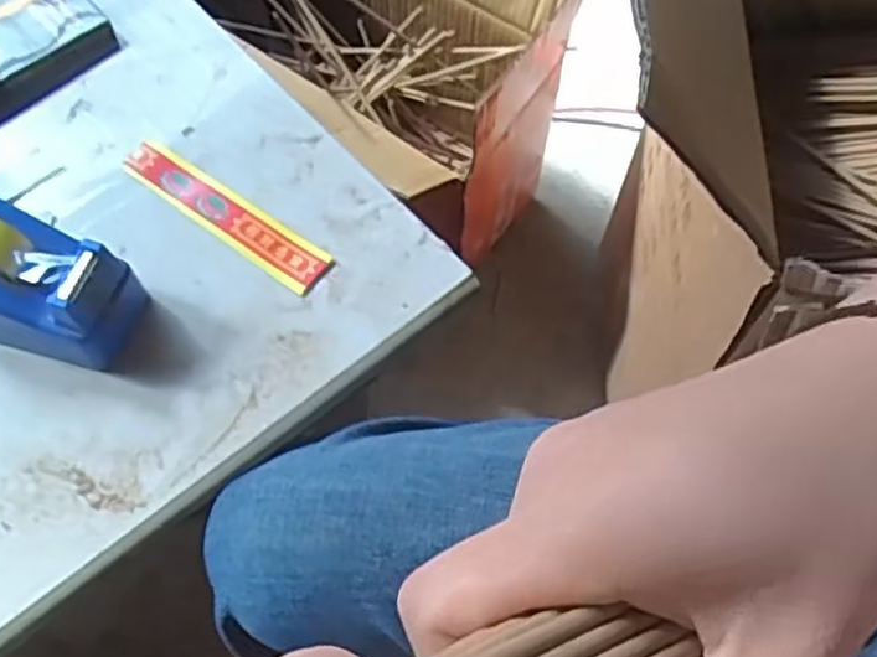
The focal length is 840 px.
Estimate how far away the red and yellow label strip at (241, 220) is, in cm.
45.9
